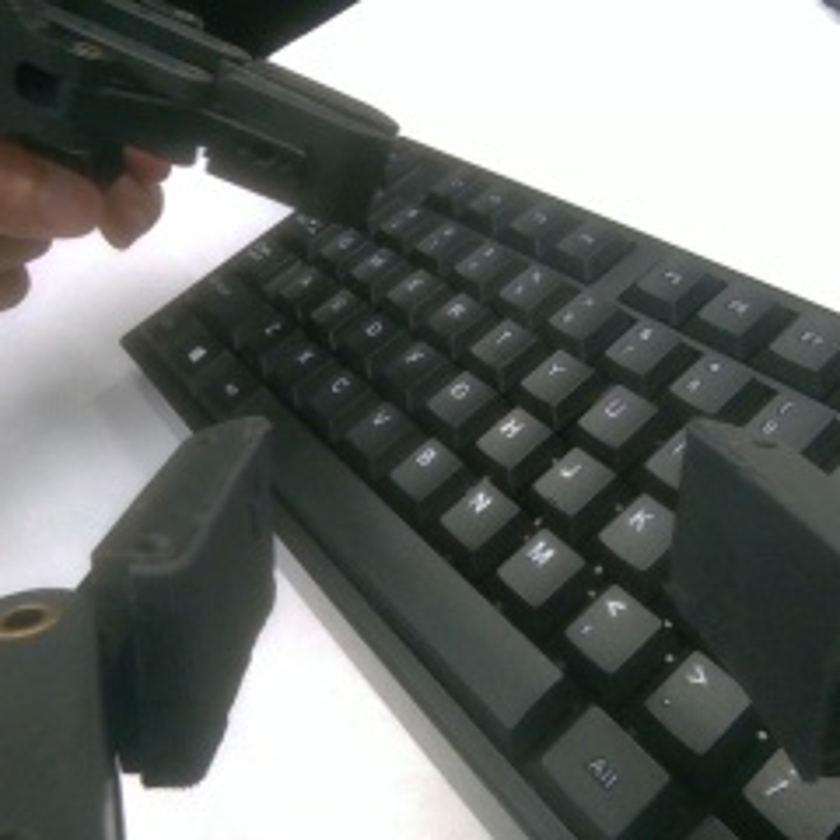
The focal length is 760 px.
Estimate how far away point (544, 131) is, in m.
0.29
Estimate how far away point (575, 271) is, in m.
0.21
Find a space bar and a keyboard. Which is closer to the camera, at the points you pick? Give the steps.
Space bar: pixel (495, 673), depth ≈ 14.2 cm
Keyboard: pixel (481, 351), depth ≈ 19.5 cm
Comparison: 14.2 < 19.5
Answer: space bar
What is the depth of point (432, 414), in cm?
18.8
